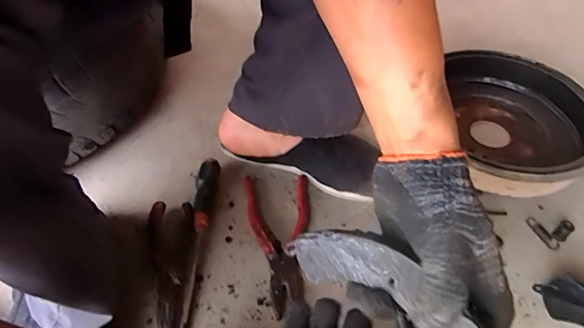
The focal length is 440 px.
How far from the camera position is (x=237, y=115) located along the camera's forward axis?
57.7 centimetres

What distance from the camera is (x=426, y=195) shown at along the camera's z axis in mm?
302

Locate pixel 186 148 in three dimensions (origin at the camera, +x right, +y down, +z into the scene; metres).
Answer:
(-0.157, -0.023, 0.652)

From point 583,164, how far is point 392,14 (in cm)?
41.1

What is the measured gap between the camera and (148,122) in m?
0.691

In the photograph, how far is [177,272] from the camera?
0.510m

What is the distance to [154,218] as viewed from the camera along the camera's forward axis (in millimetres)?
544

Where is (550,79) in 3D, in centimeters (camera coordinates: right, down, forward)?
(39.7, -13.1, 68.0)

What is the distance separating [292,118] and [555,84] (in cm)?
43.2

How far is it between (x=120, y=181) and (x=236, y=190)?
0.534 feet

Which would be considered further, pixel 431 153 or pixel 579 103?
pixel 579 103

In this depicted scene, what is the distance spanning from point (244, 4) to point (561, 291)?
2.481ft

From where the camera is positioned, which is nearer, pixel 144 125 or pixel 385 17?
pixel 385 17

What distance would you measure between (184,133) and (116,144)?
0.102 metres

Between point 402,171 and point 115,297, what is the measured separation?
0.917 ft

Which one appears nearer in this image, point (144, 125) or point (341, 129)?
point (341, 129)

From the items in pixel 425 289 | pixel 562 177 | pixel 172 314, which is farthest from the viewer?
pixel 562 177

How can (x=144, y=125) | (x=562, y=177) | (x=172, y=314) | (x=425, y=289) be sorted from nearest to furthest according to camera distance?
(x=425, y=289) < (x=172, y=314) < (x=562, y=177) < (x=144, y=125)

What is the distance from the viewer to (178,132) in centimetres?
68.2

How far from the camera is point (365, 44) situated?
1.034 feet

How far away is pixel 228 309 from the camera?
1.621 ft

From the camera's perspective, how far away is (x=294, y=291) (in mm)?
500

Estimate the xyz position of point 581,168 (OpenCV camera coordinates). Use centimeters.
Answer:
(36.1, 0.5, 55.9)
